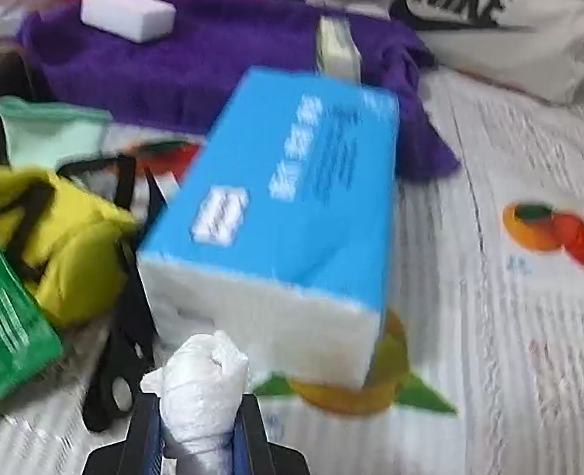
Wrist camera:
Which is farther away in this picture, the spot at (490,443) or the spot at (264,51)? spot at (264,51)
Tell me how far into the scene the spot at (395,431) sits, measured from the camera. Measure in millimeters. 177
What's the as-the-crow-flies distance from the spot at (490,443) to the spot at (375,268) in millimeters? 93
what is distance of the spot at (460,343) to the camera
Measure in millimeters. 211
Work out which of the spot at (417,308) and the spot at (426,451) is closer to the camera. spot at (426,451)
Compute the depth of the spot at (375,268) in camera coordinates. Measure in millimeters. 164
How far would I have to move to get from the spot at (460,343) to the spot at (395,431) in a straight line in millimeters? 57
